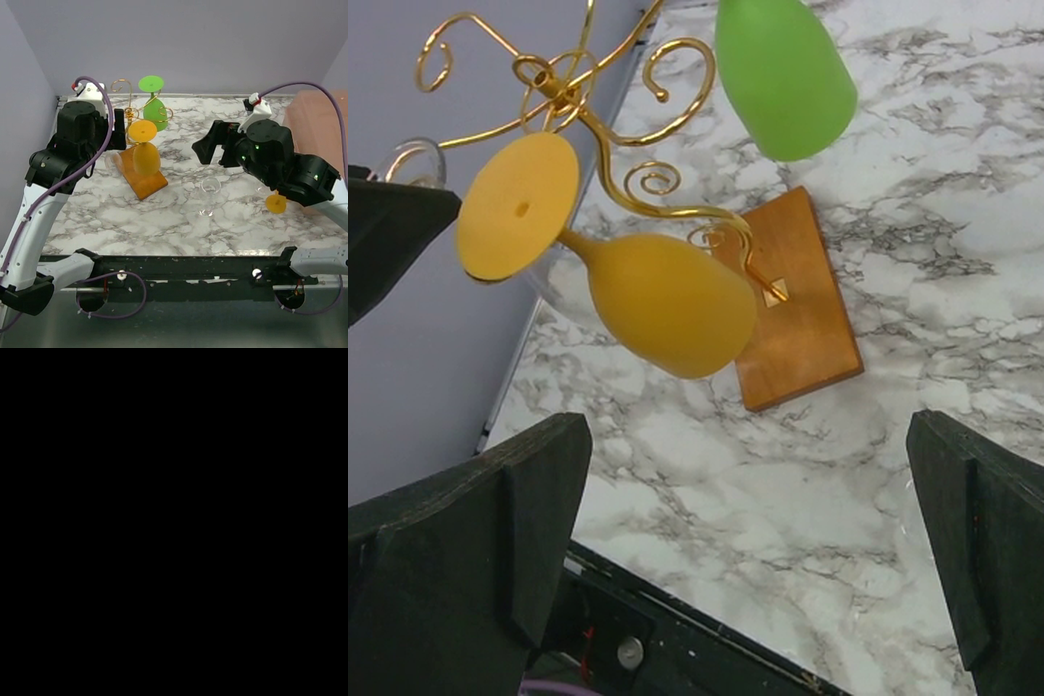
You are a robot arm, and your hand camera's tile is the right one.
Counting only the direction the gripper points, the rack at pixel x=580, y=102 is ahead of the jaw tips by 23.1 cm.
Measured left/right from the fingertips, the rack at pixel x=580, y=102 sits 9.9 cm to the left.
